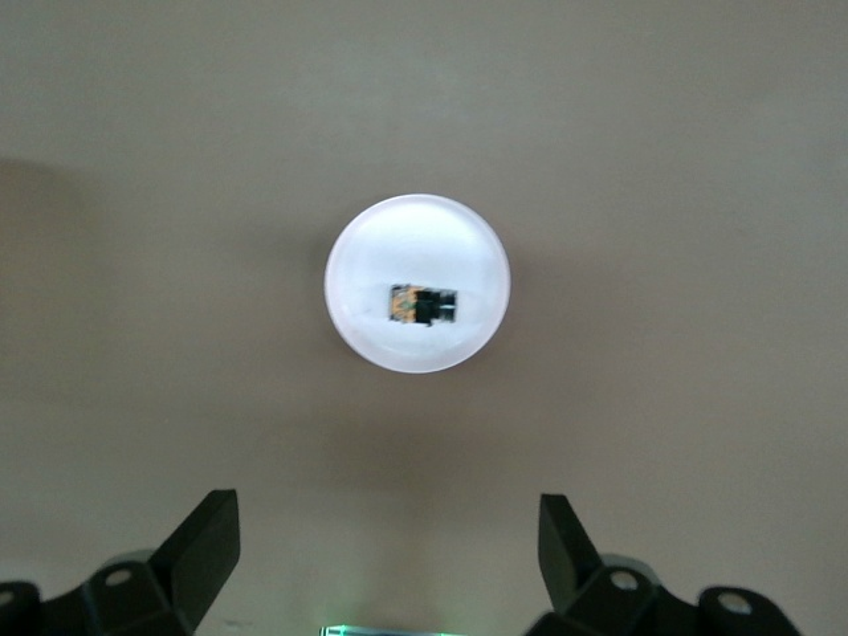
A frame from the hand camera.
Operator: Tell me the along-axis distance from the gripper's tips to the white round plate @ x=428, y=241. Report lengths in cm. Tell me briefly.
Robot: 36.9 centimetres ahead.
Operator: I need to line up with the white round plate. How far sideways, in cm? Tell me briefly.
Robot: Best guess: 1.6 centimetres to the right.
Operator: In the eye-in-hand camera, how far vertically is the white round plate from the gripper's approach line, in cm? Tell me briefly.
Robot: Move 9.7 centimetres up.
